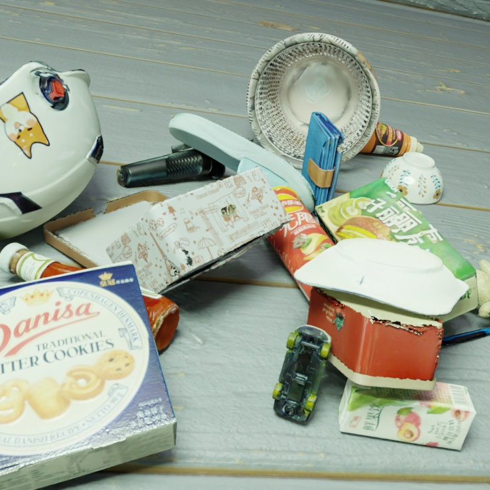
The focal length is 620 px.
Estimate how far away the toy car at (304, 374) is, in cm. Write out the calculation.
Opposite edges: (314, 326), (288, 419)
True size across the view ≈ 9.3 cm
Apparent size = √((314 − 288)² + (419 − 326)²) = 97 px
Depth = focal length × true size ÷ apparent size = 620 × 9.3 ÷ 97 = 59.4 cm
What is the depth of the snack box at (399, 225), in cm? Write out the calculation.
Opposite edges: (345, 193), (469, 311)
True size across the view ≈ 22.2 cm
Apparent size = √((469 − 345)² + (311 − 193)²) = 171 px
Depth = focal length × true size ÷ apparent size = 620 × 22.2 ÷ 171 = 80.5 cm
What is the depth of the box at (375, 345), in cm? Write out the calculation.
Opposite edges: (306, 321), (440, 348)
True size across the view ≈ 13.8 cm
Apparent size = √((440 − 306)² + (348 − 321)²) = 137 px
Depth = focal length × true size ÷ apparent size = 620 × 13.8 ÷ 137 = 62.5 cm
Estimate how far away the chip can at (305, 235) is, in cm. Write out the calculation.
Opposite edges: (274, 186), (307, 298)
True size across the view ≈ 15.0 cm
Apparent size = √((307 − 274)² + (298 − 186)²) = 117 px
Depth = focal length × true size ÷ apparent size = 620 × 15.0 ÷ 117 = 79.5 cm
